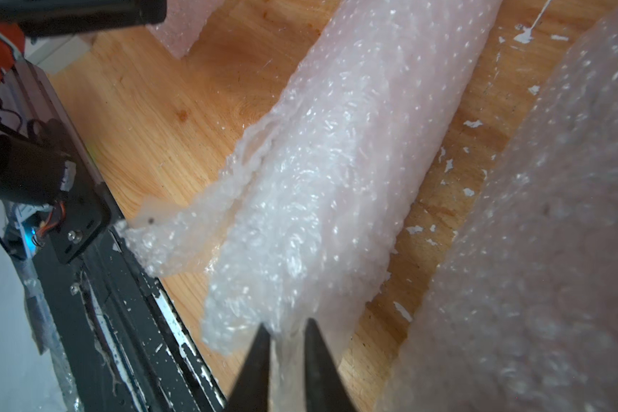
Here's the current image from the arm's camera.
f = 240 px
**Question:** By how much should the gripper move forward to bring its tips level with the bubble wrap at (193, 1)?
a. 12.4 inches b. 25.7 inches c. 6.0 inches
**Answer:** a

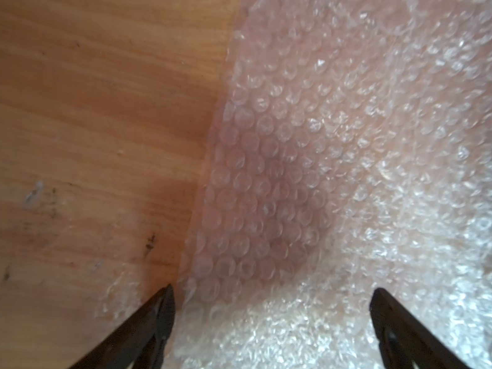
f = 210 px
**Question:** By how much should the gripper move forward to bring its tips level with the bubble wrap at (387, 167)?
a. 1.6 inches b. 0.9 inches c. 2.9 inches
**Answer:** a

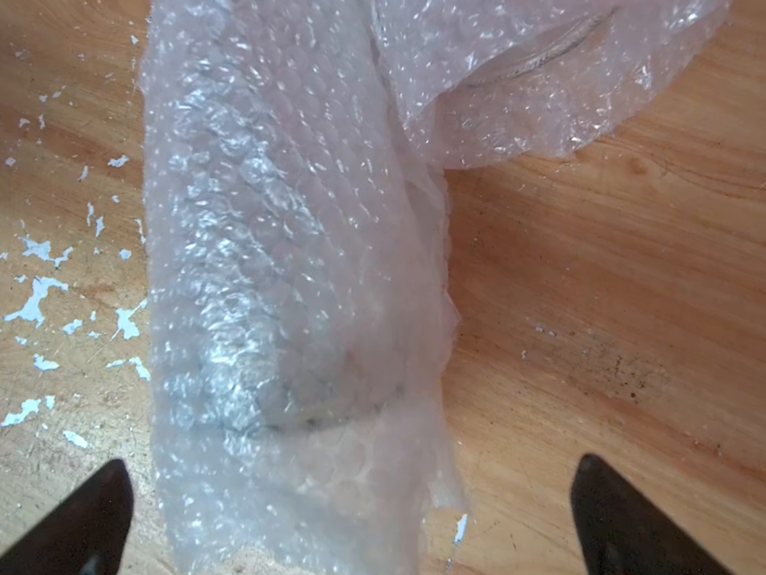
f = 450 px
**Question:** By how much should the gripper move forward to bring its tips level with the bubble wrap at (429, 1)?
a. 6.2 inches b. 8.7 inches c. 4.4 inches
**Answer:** c

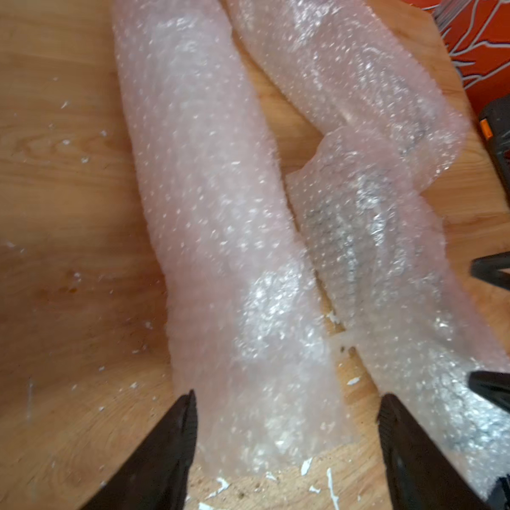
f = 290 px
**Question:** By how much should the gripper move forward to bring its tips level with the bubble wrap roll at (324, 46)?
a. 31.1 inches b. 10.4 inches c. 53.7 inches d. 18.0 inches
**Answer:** b

